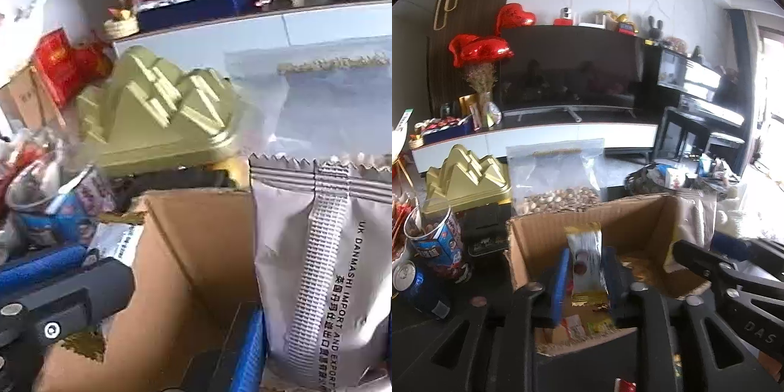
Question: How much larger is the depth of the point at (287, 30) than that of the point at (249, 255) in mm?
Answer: ~971 millimeters.

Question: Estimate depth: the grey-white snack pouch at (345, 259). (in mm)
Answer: ~100 millimeters.

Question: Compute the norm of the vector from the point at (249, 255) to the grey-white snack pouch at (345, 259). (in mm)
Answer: ~193 millimeters.

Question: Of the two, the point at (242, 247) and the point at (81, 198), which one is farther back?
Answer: The point at (81, 198).

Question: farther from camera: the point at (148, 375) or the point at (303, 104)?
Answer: The point at (303, 104).

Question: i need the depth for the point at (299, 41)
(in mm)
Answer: ~1268 millimeters.

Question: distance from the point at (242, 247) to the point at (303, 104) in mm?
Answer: ~174 millimeters.

